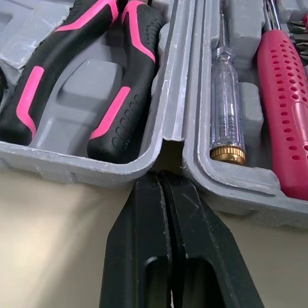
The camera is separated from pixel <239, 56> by 135mm.
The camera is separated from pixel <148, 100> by 103mm.
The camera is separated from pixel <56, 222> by 89mm.
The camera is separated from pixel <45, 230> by 87mm.
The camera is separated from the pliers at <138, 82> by 102mm.
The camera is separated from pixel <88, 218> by 92mm.
